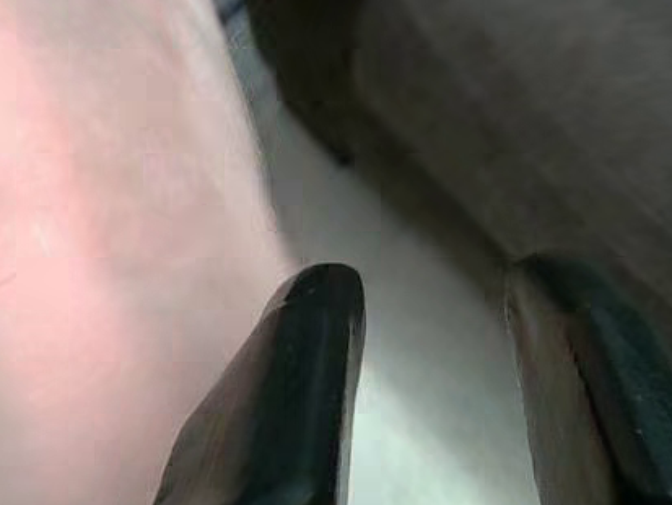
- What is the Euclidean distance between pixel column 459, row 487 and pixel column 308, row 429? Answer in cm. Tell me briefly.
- ~66.1 cm
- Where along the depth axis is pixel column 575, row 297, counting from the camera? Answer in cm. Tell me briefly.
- About 7.6 cm.
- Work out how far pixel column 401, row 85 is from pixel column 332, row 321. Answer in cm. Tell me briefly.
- Close to 43.6 cm.
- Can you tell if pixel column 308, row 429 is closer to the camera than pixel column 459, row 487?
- Yes
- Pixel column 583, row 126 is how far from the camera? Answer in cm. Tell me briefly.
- The camera is 40.3 cm from pixel column 583, row 126.
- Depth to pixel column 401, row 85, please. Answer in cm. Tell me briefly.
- It's roughly 48.8 cm from the lens.
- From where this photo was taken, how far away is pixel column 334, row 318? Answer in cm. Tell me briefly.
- Close to 7.7 cm.
